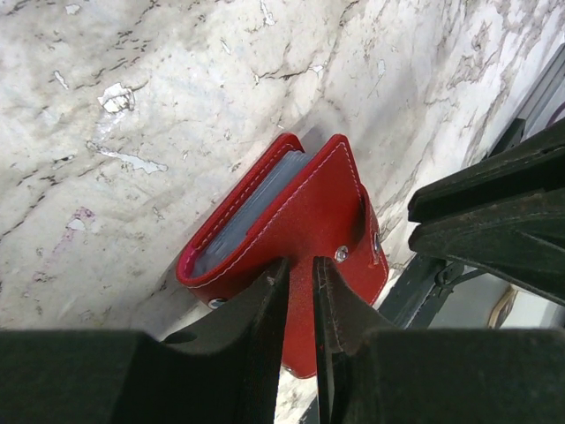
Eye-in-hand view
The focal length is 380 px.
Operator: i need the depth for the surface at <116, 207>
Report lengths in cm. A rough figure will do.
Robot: About 11 centimetres
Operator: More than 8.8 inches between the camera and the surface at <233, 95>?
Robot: Nope
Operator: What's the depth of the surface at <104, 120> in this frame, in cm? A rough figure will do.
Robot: About 10 centimetres
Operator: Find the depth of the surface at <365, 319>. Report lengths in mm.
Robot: About 83 millimetres
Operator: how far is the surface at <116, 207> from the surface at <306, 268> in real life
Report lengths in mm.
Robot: About 77 millimetres
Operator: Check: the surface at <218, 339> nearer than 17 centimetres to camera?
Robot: Yep
